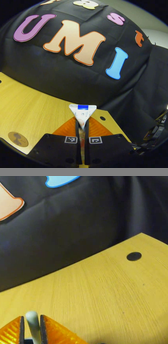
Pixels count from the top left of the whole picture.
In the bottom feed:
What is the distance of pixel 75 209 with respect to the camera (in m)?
0.46

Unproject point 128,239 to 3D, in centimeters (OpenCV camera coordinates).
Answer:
(20.5, -9.9, 53.4)

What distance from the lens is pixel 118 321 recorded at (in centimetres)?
22.2

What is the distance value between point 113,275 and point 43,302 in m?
0.23

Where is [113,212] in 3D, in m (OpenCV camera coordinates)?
(0.145, -0.219, 0.501)

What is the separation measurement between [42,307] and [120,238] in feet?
1.46

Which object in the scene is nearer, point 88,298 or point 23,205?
point 88,298

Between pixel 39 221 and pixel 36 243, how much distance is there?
103mm

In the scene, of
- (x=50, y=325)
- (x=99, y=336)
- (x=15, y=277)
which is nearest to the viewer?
(x=50, y=325)

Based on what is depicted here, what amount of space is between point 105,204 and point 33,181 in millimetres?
305

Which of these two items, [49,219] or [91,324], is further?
[49,219]

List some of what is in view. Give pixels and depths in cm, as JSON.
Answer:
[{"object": "toothbrush", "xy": [33, 331], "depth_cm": 11.6}]

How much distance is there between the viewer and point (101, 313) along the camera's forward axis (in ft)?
0.84

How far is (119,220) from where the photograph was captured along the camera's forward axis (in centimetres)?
52.0

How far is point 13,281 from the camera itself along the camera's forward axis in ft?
1.69

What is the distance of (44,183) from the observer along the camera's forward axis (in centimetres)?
40.3

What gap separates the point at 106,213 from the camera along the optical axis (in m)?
0.49

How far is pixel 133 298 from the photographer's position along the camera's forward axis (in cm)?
26.1
